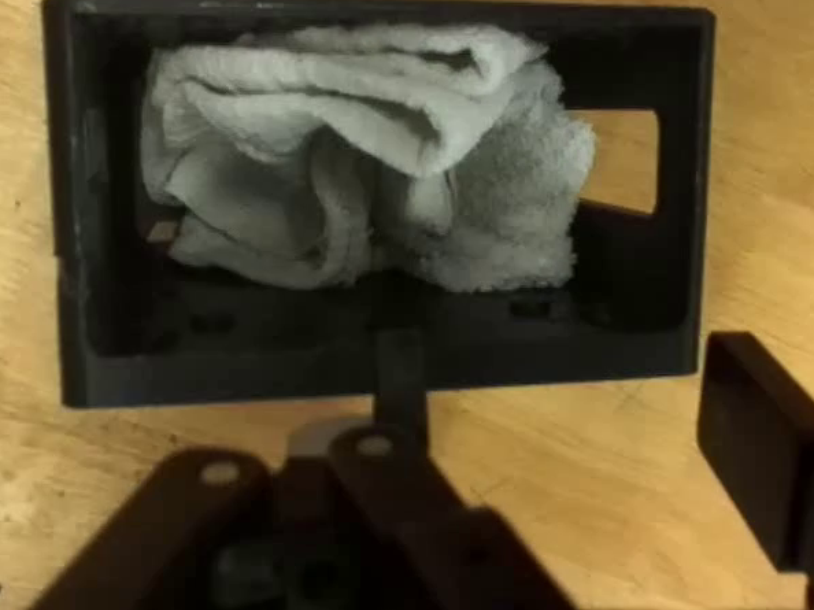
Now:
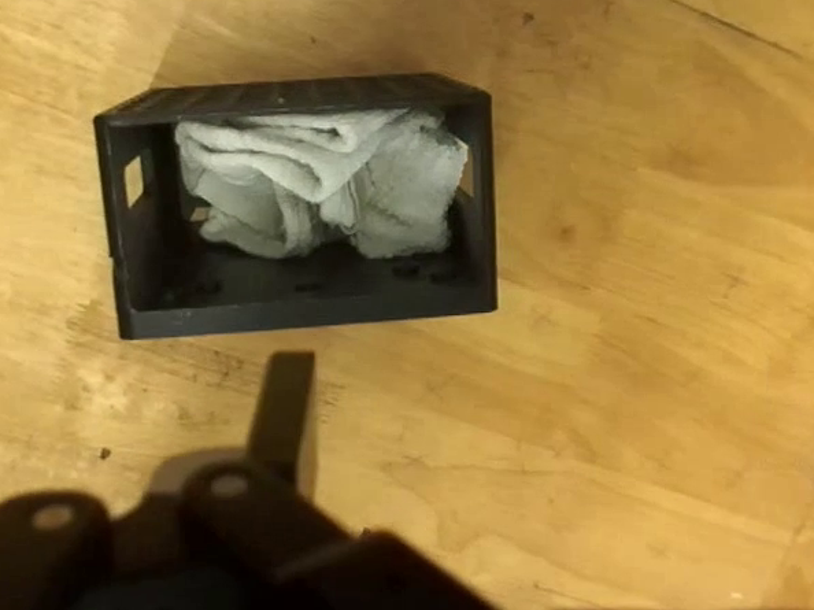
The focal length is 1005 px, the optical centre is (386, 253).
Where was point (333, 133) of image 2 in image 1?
[463, 60]
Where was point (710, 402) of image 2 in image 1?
out of view
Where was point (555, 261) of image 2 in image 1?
hidden
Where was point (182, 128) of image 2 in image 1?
[179, 58]
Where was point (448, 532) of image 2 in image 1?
out of view
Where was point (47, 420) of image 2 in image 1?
out of view
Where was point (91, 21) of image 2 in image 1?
out of view
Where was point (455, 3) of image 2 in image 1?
out of view
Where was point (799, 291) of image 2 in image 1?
out of view
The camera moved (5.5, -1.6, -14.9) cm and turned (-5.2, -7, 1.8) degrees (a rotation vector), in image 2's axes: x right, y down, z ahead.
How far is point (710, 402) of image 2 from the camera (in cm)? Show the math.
In image 1: out of view, so can't triangulate
Estimated depth ≈ 52.6 cm
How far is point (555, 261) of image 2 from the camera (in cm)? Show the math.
In image 1: hidden, so can't triangulate
Estimated depth ≈ 49.9 cm
